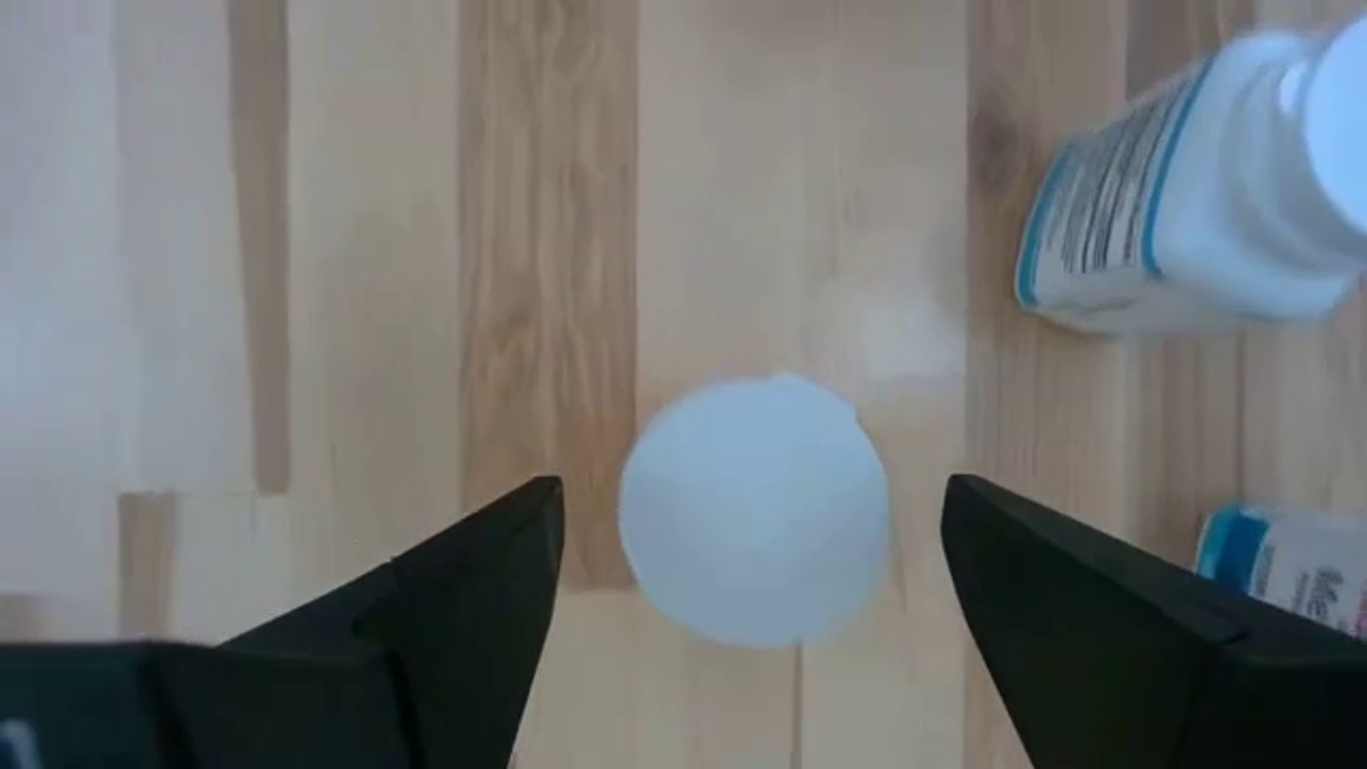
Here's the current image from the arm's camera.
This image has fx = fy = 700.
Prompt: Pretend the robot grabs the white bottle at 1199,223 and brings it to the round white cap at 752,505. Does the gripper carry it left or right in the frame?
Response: Left.

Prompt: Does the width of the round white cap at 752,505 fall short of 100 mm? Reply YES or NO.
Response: YES.

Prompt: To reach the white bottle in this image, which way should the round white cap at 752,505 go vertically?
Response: Up.

